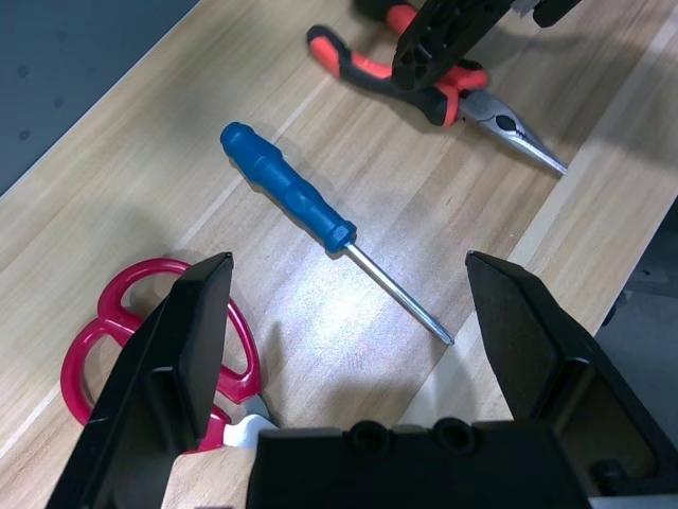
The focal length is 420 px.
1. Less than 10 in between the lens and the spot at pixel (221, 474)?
Yes
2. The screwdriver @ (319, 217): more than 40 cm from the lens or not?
No
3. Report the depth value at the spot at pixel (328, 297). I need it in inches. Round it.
8 in
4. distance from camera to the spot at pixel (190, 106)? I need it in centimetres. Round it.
24 cm
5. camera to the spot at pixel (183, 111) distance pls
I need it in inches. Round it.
9 in
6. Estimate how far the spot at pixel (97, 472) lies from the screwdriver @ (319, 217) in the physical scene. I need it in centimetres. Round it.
15 cm
